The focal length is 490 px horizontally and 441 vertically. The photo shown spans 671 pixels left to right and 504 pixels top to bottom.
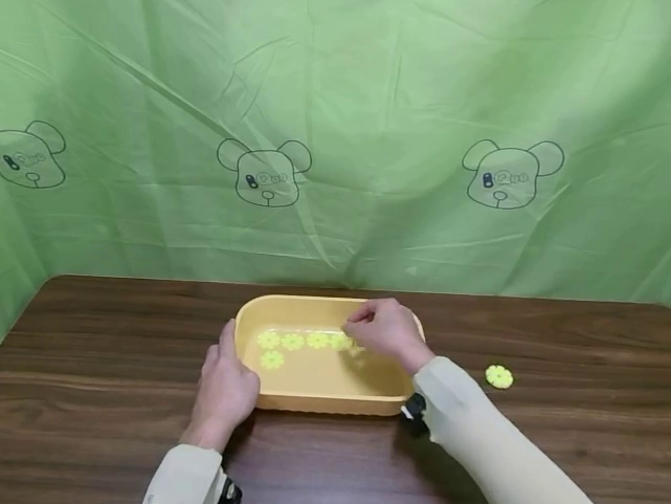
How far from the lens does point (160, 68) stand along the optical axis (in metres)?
0.521

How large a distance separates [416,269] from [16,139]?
0.589 metres

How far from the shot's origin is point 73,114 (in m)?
0.566

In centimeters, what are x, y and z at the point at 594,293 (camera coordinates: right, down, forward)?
(40.2, 7.0, 79.3)

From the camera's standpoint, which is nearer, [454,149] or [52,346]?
[454,149]

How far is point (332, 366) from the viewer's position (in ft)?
2.182

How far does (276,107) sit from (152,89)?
14.6cm

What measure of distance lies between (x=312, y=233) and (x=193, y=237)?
177mm

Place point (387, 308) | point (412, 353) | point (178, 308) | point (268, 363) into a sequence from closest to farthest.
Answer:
point (412, 353)
point (387, 308)
point (268, 363)
point (178, 308)

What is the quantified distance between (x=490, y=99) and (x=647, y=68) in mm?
166

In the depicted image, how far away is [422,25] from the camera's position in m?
0.489

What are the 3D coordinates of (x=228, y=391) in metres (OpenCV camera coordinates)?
(-0.114, 0.164, 0.526)

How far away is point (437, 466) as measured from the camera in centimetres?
57.7

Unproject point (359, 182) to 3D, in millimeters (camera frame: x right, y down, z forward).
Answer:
(32, -101, 638)

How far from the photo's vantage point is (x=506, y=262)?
28.94 inches

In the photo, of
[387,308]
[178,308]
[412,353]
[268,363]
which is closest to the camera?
[412,353]

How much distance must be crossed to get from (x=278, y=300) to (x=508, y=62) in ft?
1.420

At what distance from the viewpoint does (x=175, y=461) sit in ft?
1.509

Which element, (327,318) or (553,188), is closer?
(553,188)

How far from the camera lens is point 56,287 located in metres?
0.743

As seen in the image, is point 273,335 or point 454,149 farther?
point 273,335

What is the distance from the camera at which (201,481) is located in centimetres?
44.4

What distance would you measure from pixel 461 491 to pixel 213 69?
578 millimetres
